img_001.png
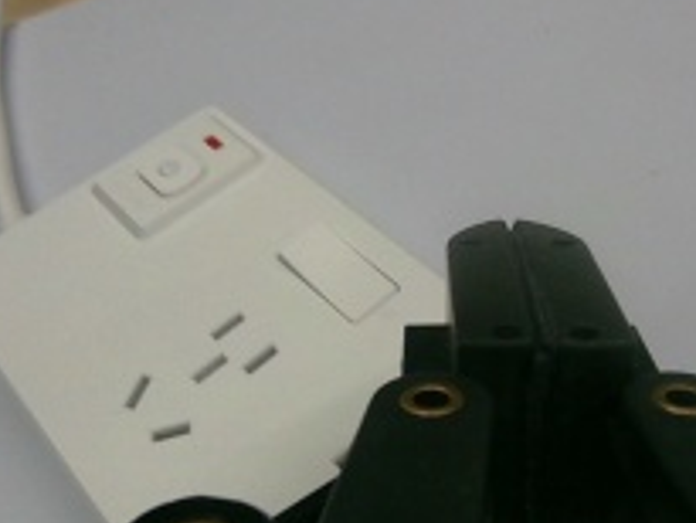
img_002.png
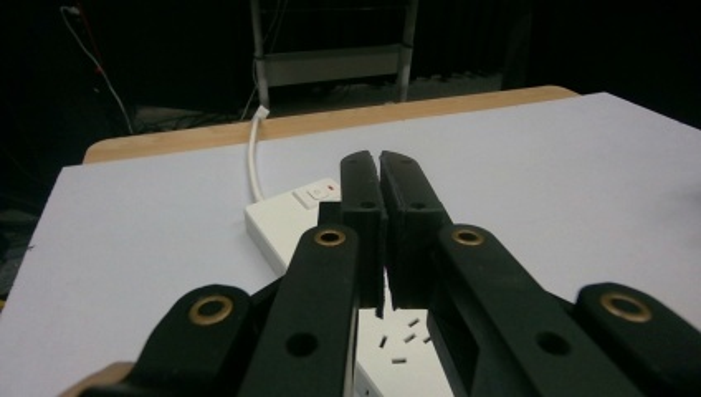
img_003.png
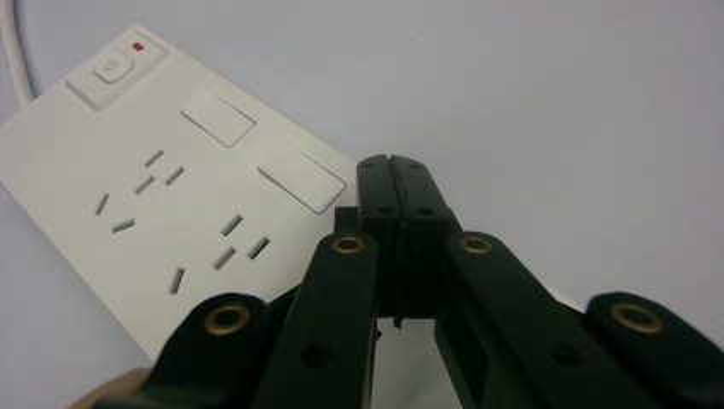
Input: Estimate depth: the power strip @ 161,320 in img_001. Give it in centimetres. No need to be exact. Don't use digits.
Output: Eighteen centimetres
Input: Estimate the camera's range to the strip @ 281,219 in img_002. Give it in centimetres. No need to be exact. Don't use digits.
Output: Twenty-nine centimetres
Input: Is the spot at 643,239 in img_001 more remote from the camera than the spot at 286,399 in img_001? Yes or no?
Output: Yes
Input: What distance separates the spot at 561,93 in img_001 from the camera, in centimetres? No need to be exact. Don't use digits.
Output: Twenty-four centimetres
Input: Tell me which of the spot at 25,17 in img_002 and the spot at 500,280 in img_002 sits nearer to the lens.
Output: The spot at 500,280 in img_002
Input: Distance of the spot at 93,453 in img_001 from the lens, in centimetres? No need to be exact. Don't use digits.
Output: Sixteen centimetres
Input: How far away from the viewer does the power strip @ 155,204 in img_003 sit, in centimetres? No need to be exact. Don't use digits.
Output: Thirteen centimetres
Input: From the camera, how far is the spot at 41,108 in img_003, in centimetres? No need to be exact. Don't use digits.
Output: Fifteen centimetres
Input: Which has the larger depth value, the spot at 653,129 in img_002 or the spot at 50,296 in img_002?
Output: The spot at 653,129 in img_002
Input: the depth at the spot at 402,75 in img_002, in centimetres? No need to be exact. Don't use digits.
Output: One hundred eighty-five centimetres
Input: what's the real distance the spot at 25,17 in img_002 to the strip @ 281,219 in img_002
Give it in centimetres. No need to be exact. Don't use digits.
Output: One hundred thirty centimetres
